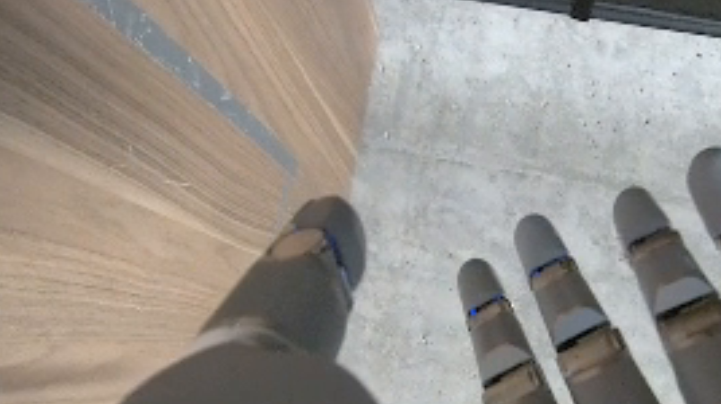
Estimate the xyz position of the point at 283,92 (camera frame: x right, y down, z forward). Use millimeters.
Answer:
(-62, -86, 591)

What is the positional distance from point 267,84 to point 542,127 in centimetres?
41.2

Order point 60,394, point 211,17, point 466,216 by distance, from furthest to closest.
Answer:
point 466,216 > point 211,17 > point 60,394

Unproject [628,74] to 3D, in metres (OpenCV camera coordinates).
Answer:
(0.369, -0.161, 0.798)

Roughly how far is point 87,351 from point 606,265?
2.027 ft

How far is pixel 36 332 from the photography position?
327 millimetres

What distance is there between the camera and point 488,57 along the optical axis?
0.847 metres

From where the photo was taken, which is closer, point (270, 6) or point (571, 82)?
point (270, 6)

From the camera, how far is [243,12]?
50.0 centimetres

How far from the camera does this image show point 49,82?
32.4 centimetres

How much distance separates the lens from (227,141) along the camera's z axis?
0.497m

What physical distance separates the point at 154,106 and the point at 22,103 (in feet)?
0.320

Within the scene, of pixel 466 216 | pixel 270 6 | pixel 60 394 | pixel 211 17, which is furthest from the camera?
pixel 466 216

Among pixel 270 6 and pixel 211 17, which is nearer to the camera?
pixel 211 17

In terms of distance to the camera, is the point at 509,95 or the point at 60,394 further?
the point at 509,95

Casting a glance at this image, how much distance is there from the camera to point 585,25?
81.9cm

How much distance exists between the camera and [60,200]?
1.099 ft

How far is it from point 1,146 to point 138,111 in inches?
3.76

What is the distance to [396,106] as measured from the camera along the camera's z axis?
0.864 metres

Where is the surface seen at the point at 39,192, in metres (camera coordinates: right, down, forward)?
(-0.146, 0.000, 0.323)

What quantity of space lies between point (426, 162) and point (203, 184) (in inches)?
16.78

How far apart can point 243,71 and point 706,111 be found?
61.1cm

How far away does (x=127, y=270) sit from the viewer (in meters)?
0.393
